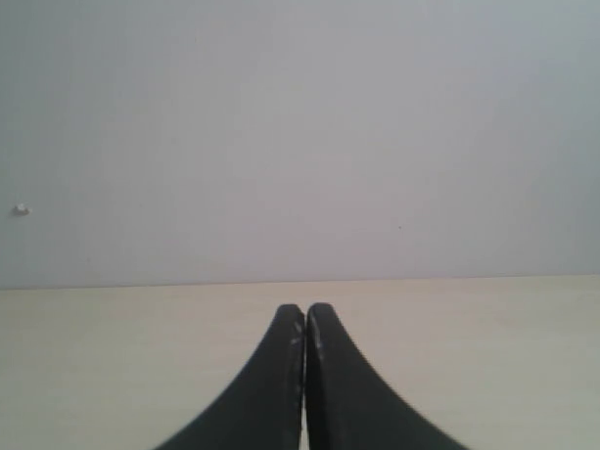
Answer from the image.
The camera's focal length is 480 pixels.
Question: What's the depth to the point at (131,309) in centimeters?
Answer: 65.5 centimetres

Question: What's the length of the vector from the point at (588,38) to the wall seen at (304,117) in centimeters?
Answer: 34.7 centimetres

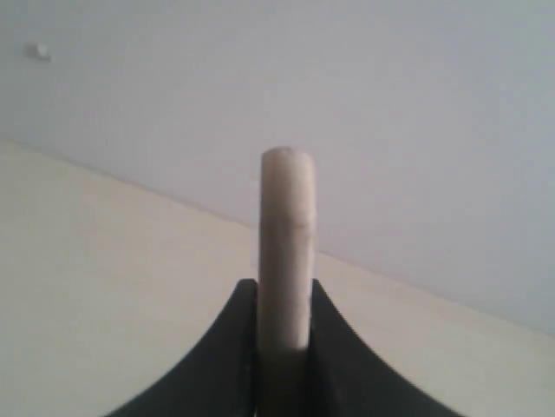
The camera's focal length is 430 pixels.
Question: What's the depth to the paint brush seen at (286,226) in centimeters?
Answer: 8.0 centimetres

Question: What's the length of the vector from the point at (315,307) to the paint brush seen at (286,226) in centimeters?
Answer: 2.7 centimetres

